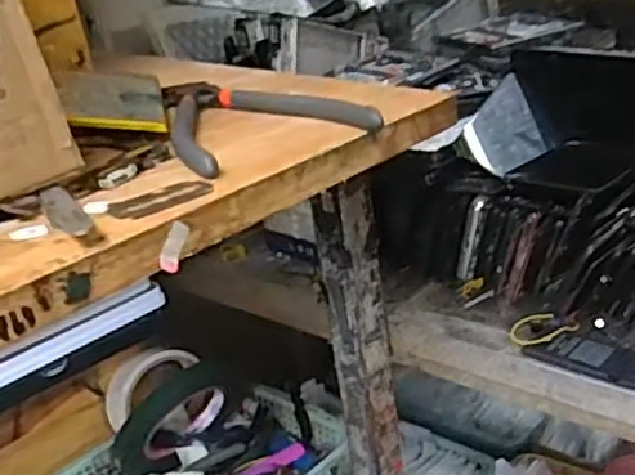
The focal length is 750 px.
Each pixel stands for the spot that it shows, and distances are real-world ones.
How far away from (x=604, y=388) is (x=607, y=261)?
0.082 meters

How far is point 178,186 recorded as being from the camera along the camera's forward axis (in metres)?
0.345

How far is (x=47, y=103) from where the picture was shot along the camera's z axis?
0.325m

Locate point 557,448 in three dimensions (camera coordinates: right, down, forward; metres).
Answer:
(0.273, 0.242, 0.810)

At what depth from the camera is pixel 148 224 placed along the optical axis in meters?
0.310

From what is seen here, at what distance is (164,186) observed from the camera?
34.5 cm

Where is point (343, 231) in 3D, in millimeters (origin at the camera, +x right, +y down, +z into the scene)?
(19, -3, 497)

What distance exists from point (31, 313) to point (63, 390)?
43.5 centimetres

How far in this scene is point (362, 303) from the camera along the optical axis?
0.520 m

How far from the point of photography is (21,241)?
309mm

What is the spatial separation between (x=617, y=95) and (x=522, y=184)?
41.6 cm

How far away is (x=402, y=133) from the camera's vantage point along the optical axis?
405 mm

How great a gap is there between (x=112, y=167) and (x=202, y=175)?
43 mm

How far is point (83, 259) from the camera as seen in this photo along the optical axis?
29.1 cm

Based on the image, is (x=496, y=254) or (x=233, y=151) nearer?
(x=233, y=151)

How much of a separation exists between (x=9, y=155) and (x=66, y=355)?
0.284m

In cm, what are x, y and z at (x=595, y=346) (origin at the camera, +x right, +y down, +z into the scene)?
(18.1, 7.1, 46.2)

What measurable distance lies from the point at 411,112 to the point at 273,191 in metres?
0.103

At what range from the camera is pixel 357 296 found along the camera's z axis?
515 millimetres
